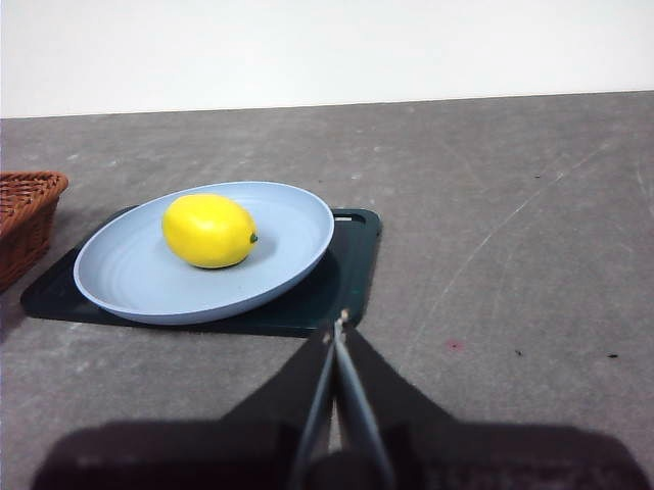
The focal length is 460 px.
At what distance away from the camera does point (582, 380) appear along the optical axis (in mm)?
260

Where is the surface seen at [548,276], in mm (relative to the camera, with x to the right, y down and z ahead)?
(156, 24, 338)

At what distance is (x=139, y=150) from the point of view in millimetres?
645

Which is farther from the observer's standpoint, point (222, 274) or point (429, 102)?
point (429, 102)

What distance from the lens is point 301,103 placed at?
2.524ft

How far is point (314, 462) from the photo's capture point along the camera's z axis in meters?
0.081

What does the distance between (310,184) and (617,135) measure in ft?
1.215

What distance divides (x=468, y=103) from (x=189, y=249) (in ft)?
1.720

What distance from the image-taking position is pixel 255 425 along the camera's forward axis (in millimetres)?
58

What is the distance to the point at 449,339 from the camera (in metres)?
0.294

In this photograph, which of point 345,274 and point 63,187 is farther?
point 63,187

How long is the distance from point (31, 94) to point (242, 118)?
0.414 metres

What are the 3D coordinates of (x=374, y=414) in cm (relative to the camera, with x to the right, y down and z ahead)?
(0.7, 3.0, 8.2)

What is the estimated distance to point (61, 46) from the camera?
2.540 ft

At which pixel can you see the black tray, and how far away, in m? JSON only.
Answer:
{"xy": [337, 276], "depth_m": 0.352}

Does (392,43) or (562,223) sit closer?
(562,223)

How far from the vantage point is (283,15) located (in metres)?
0.703

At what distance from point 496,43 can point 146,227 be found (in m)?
0.561
